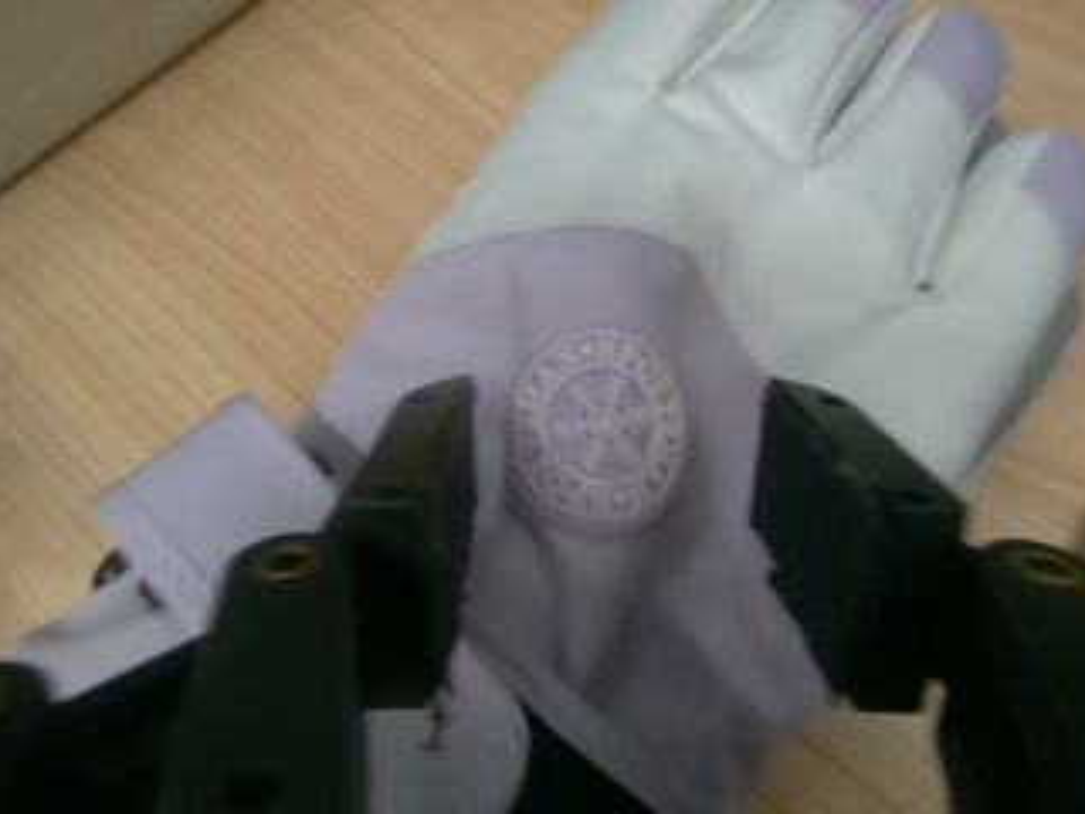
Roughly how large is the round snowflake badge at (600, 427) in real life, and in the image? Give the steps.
Real size ≈ 2.5 cm
Endpoints: (600, 330), (600, 527)
Size in pixels = 527 - 330 = 197 px
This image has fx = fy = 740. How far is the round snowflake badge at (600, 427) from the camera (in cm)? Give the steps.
Distance from the camera = focal length · real size / size in pixels = 740 · 2.5 / 197 = 9.4 cm
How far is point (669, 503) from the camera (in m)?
0.09
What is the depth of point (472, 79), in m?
0.23
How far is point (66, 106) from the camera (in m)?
0.23
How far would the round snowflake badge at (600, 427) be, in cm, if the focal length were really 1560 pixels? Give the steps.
Distance from the camera = focal length · real size / size in pixels = 1560 · 2.5 / 197 = 19.8 cm
